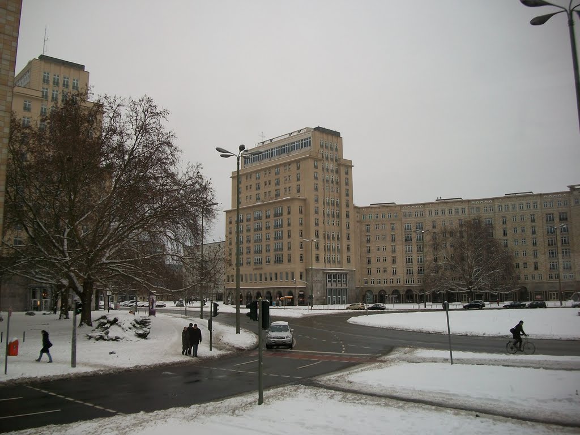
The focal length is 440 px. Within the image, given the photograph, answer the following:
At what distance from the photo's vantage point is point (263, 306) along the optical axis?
11867mm

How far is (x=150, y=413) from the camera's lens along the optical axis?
11039 millimetres

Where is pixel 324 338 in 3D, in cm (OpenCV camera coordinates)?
(247, 856, 3130)

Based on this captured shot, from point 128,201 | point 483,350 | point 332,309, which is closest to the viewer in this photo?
point 483,350

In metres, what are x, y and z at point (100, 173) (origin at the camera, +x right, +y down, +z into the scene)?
(-12.04, -2.83, 28.11)

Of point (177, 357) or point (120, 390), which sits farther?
point (177, 357)

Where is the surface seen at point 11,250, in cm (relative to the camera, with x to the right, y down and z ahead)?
(-2103, 246, 3334)

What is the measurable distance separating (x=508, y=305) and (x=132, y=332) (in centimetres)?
5776

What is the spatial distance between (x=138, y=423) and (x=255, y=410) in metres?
2.77

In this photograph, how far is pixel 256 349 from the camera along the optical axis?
88.7ft

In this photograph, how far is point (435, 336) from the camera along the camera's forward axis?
3219 centimetres

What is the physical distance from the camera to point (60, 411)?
11797mm

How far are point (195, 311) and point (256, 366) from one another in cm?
5134

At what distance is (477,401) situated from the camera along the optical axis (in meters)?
11.9

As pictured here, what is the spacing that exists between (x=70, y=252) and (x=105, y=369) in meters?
13.0

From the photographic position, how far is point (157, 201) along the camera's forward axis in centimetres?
2933

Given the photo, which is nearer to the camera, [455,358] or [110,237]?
[455,358]

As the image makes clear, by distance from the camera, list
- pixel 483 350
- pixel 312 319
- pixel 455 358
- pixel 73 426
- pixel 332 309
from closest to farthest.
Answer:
pixel 73 426
pixel 455 358
pixel 483 350
pixel 312 319
pixel 332 309

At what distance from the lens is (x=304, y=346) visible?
26.8 m

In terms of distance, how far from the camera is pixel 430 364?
17844 mm

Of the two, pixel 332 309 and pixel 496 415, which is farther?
pixel 332 309

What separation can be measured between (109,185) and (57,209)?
3.61m

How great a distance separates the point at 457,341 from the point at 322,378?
15.3 meters
